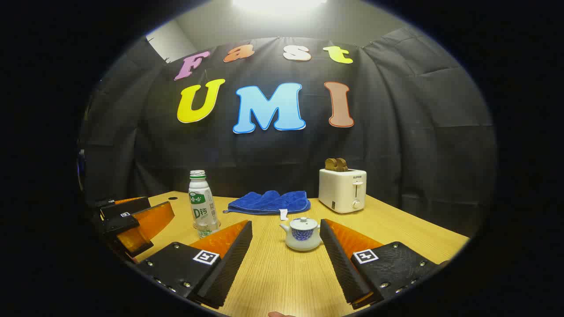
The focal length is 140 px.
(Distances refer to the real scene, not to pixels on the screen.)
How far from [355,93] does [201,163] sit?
1.012 m

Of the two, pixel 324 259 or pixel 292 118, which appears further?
pixel 292 118

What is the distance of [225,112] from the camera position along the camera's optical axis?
0.678 meters

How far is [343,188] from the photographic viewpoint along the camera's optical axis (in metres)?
0.427

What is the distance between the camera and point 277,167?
0.680 meters

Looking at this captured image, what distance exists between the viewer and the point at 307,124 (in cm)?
67.0

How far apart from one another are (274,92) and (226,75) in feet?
1.276

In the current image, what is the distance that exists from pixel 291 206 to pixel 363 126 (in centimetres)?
61.0

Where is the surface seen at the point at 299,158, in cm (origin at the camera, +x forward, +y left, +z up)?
(67.6, -7.7, 1.9)

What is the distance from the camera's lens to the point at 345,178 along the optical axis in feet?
1.387

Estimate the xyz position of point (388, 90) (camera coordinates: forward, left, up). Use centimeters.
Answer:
(53.4, -60.9, 47.3)

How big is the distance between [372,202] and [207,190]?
601 mm

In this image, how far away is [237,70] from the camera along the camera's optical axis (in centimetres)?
69.6

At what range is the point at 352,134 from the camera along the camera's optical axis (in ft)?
2.207

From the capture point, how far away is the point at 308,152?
675 mm

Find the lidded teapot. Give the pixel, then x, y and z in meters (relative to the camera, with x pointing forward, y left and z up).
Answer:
(302, 234), at (0.239, -0.038, -0.159)

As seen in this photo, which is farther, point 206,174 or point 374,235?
point 206,174

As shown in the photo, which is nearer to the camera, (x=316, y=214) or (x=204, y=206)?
(x=204, y=206)
